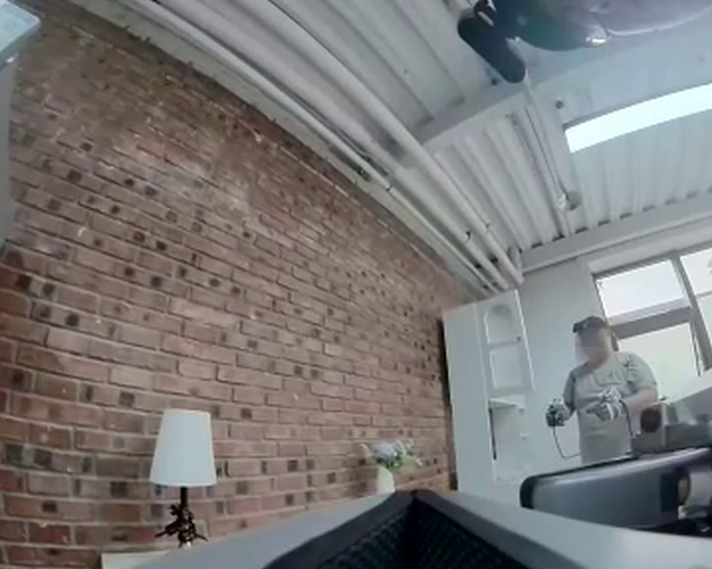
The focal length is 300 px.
point [474, 431] range from camera (mm) ... 1584
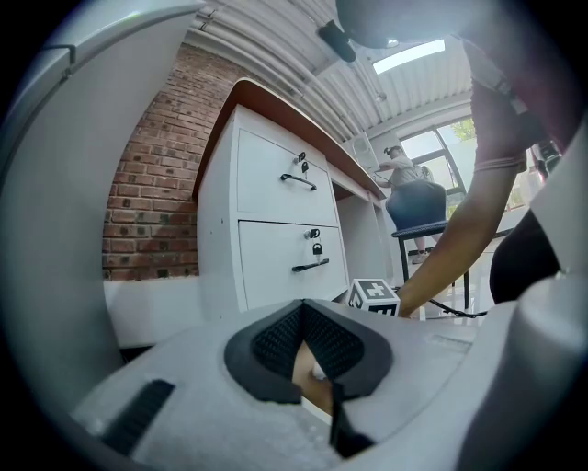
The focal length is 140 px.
the person at [408, 183] range from camera (mm) ... 913
